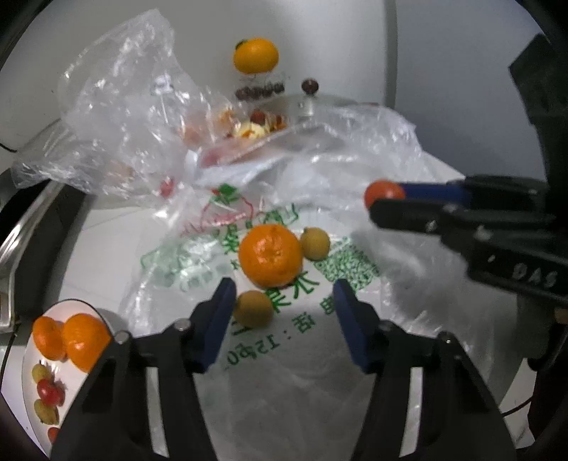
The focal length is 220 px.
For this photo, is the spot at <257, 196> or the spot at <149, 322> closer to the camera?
spot at <149, 322>
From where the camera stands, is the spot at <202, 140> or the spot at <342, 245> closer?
spot at <342, 245>
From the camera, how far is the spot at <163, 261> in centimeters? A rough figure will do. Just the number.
16
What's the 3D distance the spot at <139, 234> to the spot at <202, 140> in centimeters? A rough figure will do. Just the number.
14
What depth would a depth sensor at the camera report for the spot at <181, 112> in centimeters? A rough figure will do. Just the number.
23
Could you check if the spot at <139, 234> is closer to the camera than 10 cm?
No
